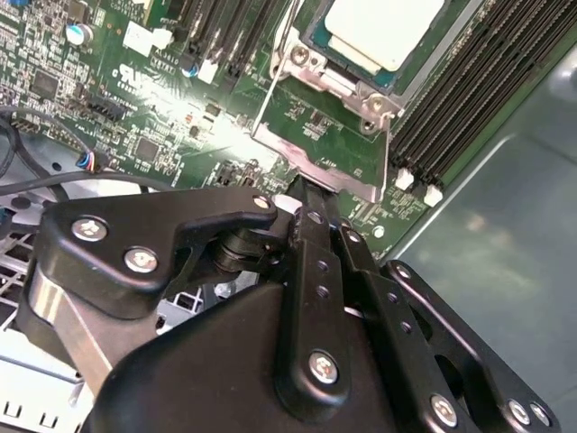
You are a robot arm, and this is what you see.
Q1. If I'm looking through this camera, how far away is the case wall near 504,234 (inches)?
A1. 7.5in

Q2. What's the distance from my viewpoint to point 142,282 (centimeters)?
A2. 6.5cm

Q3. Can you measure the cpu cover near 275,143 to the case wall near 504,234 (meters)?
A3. 0.131m

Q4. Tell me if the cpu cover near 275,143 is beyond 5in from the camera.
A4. yes

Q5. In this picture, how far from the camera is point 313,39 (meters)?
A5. 0.167m

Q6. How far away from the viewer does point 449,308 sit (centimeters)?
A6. 11.1cm

